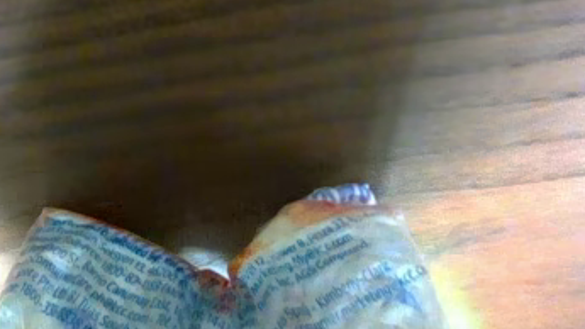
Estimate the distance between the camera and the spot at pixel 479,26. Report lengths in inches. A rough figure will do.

3 in

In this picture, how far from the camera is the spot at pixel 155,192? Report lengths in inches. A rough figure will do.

3 in

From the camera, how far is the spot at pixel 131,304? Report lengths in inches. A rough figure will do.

3 in

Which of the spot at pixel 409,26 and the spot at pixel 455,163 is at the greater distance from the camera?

the spot at pixel 455,163

